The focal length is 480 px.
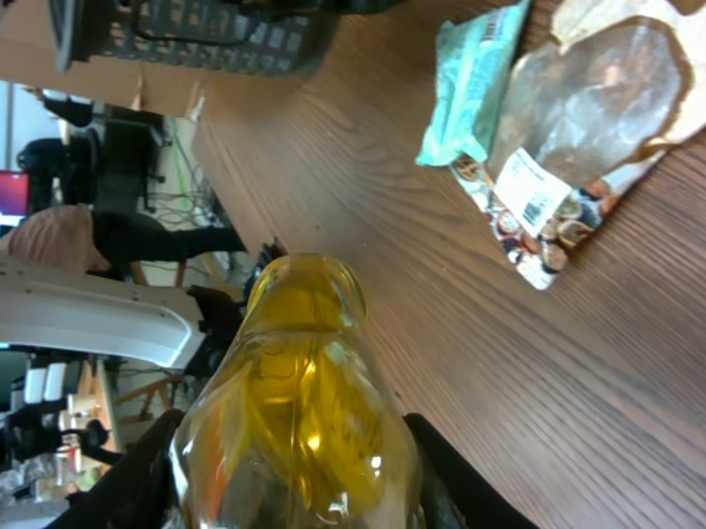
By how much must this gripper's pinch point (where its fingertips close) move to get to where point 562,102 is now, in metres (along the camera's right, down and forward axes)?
(0.137, -0.134, 0.208)

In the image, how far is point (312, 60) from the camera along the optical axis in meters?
0.581

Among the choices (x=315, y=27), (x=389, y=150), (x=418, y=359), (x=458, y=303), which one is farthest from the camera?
(x=315, y=27)

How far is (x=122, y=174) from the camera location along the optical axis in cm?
360.4

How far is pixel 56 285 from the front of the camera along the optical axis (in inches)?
14.08

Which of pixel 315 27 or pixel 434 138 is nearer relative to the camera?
pixel 434 138

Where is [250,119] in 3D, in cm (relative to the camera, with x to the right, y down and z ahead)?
(-16.2, -22.9, 73.8)

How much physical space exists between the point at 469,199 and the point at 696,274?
6.56 inches

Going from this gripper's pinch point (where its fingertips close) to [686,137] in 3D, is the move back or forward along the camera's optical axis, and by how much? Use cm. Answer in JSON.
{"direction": "forward", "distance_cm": 17.3}

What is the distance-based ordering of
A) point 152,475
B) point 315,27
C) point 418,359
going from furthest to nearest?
1. point 315,27
2. point 418,359
3. point 152,475

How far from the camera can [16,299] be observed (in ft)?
1.093

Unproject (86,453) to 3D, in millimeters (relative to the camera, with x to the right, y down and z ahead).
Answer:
(-692, 491, 1171)

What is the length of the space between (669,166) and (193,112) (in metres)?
0.851

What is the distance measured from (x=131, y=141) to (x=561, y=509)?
13.000 feet

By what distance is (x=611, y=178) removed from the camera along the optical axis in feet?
0.964

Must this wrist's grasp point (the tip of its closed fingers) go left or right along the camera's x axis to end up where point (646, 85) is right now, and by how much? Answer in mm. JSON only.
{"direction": "right", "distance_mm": 168}

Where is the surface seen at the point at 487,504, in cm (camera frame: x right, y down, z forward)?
(1.7, 3.1, 6.3)

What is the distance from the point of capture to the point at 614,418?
0.313 metres

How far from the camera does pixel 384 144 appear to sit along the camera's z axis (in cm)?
49.0

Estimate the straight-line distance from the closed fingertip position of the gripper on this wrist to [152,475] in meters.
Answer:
0.034

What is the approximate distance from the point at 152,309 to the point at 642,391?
0.373 metres

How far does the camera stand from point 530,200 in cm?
31.7

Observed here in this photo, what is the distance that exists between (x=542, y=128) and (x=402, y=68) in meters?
0.204

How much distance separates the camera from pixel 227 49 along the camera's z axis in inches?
19.59

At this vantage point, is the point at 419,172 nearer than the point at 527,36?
No

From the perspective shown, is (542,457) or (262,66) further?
(262,66)

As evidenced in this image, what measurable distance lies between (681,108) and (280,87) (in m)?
0.515
